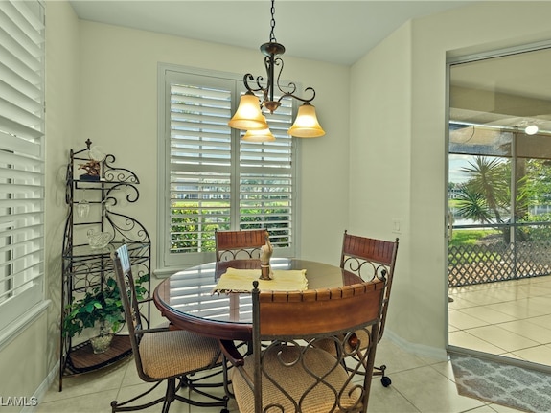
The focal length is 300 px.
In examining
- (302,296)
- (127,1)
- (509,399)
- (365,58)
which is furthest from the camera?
(365,58)

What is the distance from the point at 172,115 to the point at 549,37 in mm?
3022

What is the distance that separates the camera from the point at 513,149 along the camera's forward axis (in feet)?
7.83

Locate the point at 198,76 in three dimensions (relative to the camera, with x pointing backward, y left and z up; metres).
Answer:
(-2.86, 0.72, 1.23)

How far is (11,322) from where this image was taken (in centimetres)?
159

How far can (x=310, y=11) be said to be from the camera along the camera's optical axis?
2434 mm

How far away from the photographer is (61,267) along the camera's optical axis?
2.20 meters

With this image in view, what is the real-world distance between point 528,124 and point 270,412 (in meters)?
2.71

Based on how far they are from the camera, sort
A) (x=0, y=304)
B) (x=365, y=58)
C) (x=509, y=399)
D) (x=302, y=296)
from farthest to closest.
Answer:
(x=365, y=58) → (x=509, y=399) → (x=0, y=304) → (x=302, y=296)

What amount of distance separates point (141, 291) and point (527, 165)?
314cm

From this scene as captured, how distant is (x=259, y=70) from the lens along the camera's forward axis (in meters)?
3.06

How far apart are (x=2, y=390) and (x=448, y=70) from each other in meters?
3.60

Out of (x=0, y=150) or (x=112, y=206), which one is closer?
(x=0, y=150)

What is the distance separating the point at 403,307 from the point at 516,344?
86 cm

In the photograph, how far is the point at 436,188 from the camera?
2.48 metres

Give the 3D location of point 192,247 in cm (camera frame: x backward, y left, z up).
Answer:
(-286, 78, -39)

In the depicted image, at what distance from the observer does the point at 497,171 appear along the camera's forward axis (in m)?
2.43

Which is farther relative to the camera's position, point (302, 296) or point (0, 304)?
point (0, 304)

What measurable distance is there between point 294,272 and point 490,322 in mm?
1874

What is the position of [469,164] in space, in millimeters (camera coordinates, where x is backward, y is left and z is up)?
(-2514, -1611, 351)

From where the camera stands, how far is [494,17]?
7.42ft

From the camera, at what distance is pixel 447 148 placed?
98.5 inches

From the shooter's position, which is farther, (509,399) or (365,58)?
(365,58)
